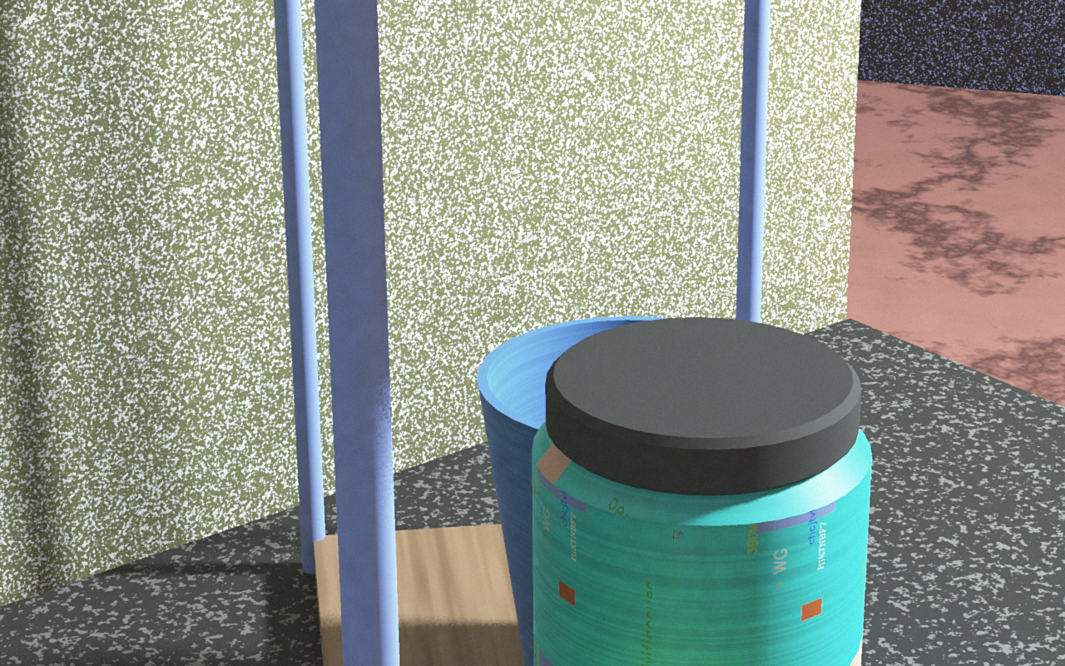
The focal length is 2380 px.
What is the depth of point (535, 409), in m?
0.732
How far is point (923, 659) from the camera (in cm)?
77.0
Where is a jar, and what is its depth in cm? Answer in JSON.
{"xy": [700, 499], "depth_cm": 55.7}
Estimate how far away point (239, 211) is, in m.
0.836
